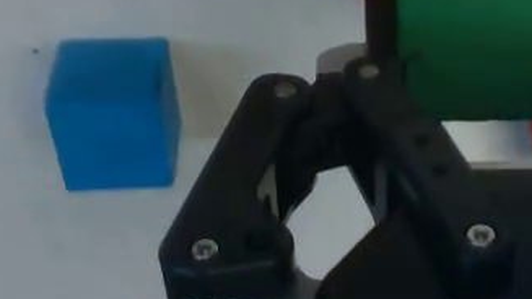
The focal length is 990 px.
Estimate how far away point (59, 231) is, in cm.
53.5
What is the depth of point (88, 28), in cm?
45.8
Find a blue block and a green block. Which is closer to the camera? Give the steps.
Blue block: pixel (111, 104), depth ~ 42.5 cm
Green block: pixel (511, 69), depth ~ 21.1 cm
Depths: 21.1 < 42.5
Closer to the camera: green block
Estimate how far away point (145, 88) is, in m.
0.431
